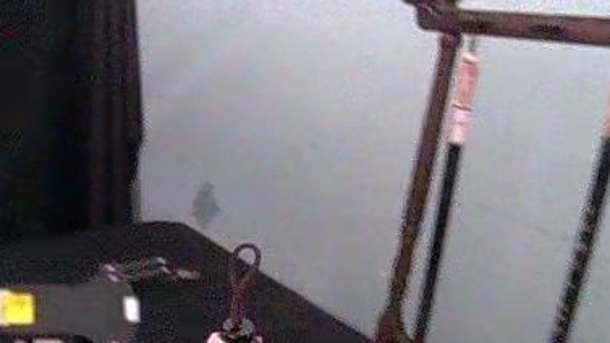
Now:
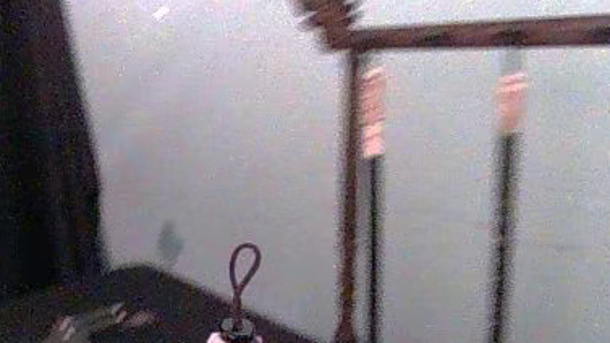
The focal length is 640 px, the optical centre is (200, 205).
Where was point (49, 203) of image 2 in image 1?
[90, 148]
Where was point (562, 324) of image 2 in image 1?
[609, 341]
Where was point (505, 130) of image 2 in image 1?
[609, 134]
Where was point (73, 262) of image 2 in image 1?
[105, 210]
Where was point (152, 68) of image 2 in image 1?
[216, 26]
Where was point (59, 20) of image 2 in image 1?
out of view
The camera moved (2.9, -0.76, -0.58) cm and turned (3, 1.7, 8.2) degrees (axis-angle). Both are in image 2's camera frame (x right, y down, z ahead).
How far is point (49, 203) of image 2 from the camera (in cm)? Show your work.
Same point in image 1: (90, 148)
Lens distortion: small
Corrected for the turn = (90, 148) rotated by (-3, -1.7, -8.2) degrees = (66, 199)
Shift in x = 66 - 49 = 17 px
Pixels from centre = 66 - 200 = -134 px
Depth = (focal length × move right - pixels from centre × move ahead) / shift = (640 × 2.9 - (-134) × (-0.58)) / 17 = (1856 - 77.72) / 17 = 1778.28 / 17 = 104.6 cm
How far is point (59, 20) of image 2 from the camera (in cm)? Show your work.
Same point in image 1: out of view, so can't triangulate
Depth by eye ≈ 101.2 cm
